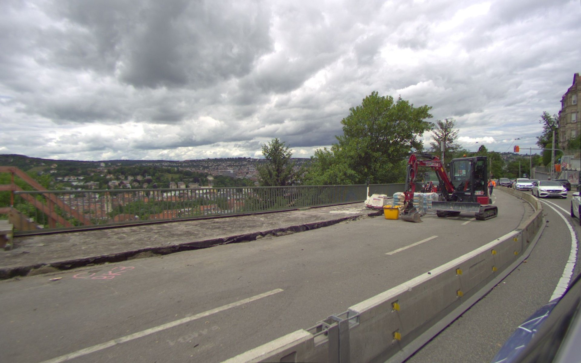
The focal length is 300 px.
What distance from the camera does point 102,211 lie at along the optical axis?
8.34 metres

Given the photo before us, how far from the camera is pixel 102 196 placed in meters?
8.35

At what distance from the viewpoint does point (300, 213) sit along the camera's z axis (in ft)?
40.7

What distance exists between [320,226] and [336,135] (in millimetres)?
20326

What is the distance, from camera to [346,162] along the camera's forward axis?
24.5 meters

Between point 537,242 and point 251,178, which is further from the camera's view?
point 251,178

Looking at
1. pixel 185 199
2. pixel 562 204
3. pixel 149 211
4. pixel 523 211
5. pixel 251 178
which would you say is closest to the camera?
pixel 149 211

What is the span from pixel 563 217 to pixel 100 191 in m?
16.4

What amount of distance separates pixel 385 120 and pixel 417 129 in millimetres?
2643

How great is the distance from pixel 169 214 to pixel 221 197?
6.43 ft

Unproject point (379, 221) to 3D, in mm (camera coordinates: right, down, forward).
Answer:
(3379, 1545, 10969)

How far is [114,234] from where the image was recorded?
7.64m

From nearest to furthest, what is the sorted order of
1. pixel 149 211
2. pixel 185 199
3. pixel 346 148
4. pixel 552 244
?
pixel 552 244
pixel 149 211
pixel 185 199
pixel 346 148

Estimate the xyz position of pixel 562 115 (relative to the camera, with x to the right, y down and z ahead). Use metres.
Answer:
(66.09, -14.34, 71.83)

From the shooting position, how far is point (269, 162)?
106 ft

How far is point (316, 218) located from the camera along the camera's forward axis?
11.0m

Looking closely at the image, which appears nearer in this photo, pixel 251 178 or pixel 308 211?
pixel 308 211

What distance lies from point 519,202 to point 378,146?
34.7 ft

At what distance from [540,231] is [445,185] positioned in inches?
163

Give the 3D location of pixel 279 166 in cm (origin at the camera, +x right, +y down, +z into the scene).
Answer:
(-77, -123, 3421)

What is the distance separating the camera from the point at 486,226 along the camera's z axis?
987cm

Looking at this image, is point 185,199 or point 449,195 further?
point 449,195

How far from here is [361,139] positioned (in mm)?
24569
